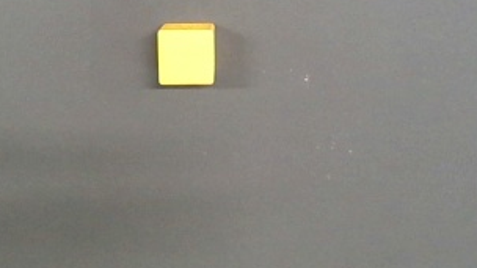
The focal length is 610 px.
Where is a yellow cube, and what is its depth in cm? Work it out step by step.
Pixel: (184, 44)
Endpoints: (185, 24), (185, 85)
Size in the image = 85 − 24 = 61 px
Actual size ≈ 5.5 cm
Depth = focal length × actual size / size in the image = 610 × 5.5 / 61 = 55.0 cm
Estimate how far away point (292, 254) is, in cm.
63.4
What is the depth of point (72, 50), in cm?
60.1
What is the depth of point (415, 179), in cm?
61.0
